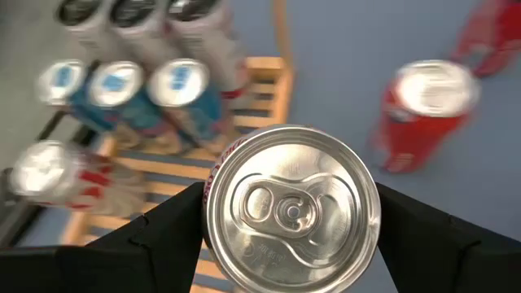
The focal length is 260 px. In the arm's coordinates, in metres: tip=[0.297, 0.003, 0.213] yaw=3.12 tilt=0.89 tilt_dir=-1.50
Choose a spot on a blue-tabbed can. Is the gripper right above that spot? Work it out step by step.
Blue-tabbed can: pixel (185, 94)
Where the gripper would land: (287, 194)
Offset right in the picture ≈ -0.092 m
Offset up in the picture ≈ 0.130 m
Picture right, in the arm's axes = (cos(yaw), sin(yaw)) = (cos(3.12), sin(3.12)) = (-1.000, 0.022)
Picture up, in the arm's axes = (-sin(yaw), cos(yaw)) = (-0.022, -1.000)
Move = offset right * picture right + offset up * picture up = -0.092 * (-1.000, 0.022) + 0.130 * (-0.022, -1.000) = (0.089, -0.132) m
Goal = tip + move = (0.297, 0.003) + (0.089, -0.132) = (0.386, -0.129) m
Length of the move = sqrt(0.089^2 + (-0.132)^2) = 0.159 m
Lined up (within 0.02 m)? 0.159 >= 0.02, so no
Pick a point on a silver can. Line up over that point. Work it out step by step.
Silver can: pixel (82, 15)
Where the gripper would land: (287, 194)
Offset right in the picture ≈ -0.200 m
Offset up in the picture ≈ 0.216 m
Picture right, in the arm's axes = (cos(yaw), sin(yaw)) = (cos(3.12), sin(3.12)) = (-1.000, 0.022)
Picture up, in the arm's axes = (-sin(yaw), cos(yaw)) = (-0.022, -1.000)
Move = offset right * picture right + offset up * picture up = -0.200 * (-1.000, 0.022) + 0.216 * (-0.022, -1.000) = (0.195, -0.220) m
Goal = tip + move = (0.297, 0.003) + (0.195, -0.220) = (0.492, -0.217) m
Length of the move = sqrt(0.195^2 + (-0.220)^2) = 0.294 m
Already lined up (within 0.02 m)? 0.294 >= 0.02, so no
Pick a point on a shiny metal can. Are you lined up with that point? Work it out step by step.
Shiny metal can: pixel (63, 177)
Where the gripper would land: (287, 194)
Offset right in the picture ≈ -0.214 m
Offset up in the picture ≈ 0.064 m
Picture right, in the arm's axes = (cos(yaw), sin(yaw)) = (cos(3.12), sin(3.12)) = (-1.000, 0.022)
Picture up, in the arm's axes = (-sin(yaw), cos(yaw)) = (-0.022, -1.000)
Move = offset right * picture right + offset up * picture up = -0.214 * (-1.000, 0.022) + 0.064 * (-0.022, -1.000) = (0.213, -0.069) m
Goal = tip + move = (0.297, 0.003) + (0.213, -0.069) = (0.510, -0.066) m
Length of the move = sqrt(0.213^2 + (-0.069)^2) = 0.224 m
Lined up (within 0.02 m)? 0.224 >= 0.02, so no
